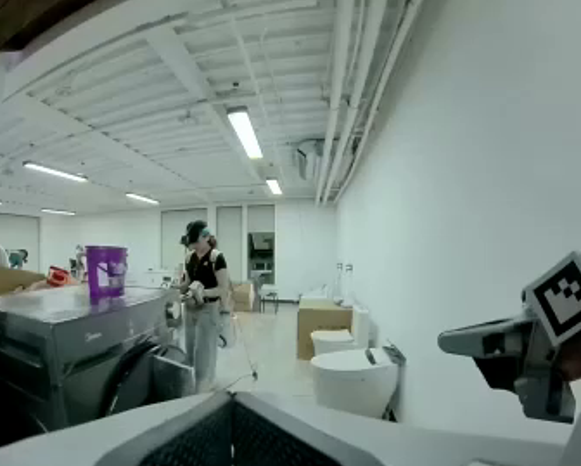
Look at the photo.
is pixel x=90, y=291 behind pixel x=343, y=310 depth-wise nope
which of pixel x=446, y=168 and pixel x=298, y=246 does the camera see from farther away pixel x=298, y=246
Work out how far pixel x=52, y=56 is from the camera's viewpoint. roughly 1.15 m
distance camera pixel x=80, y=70 roughly 1.63 m
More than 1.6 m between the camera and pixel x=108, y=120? yep
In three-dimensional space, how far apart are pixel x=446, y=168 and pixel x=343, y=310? roughly 1.99 m
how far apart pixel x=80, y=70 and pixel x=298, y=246 roughly 4.42 m
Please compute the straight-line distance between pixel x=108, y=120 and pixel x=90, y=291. roughly 2.79 m
